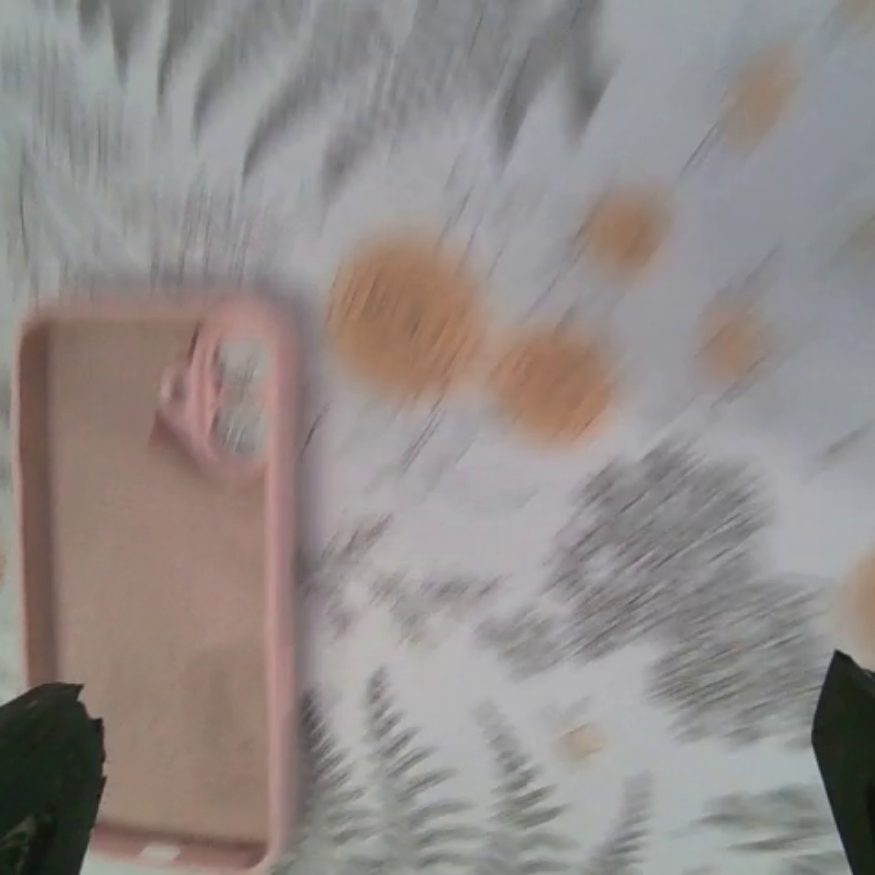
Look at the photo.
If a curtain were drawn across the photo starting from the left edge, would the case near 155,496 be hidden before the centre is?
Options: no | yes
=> yes
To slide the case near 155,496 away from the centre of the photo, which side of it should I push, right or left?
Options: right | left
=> right
